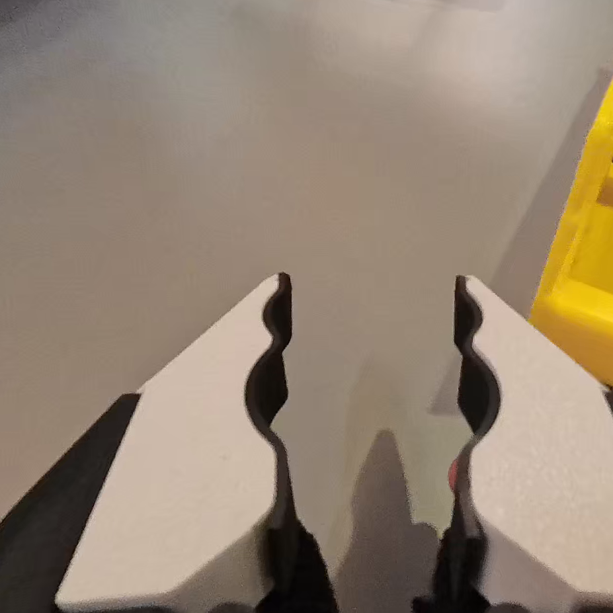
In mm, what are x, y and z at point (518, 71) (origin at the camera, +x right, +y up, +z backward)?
(141, 153, -340)

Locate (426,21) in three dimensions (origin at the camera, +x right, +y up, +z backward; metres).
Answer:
(0.090, 0.205, -0.387)

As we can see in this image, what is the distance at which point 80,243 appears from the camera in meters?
0.26

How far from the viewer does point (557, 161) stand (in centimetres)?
28.0

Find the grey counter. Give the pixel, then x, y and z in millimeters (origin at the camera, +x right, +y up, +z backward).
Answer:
(88, 179), at (-105, 62, -287)

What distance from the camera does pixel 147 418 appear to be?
0.299 feet

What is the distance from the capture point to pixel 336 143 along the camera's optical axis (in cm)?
29.8

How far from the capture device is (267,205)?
0.27 meters

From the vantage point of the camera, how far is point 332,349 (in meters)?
0.21

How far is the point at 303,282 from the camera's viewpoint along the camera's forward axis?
9.29 inches

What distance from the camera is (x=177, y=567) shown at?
66mm
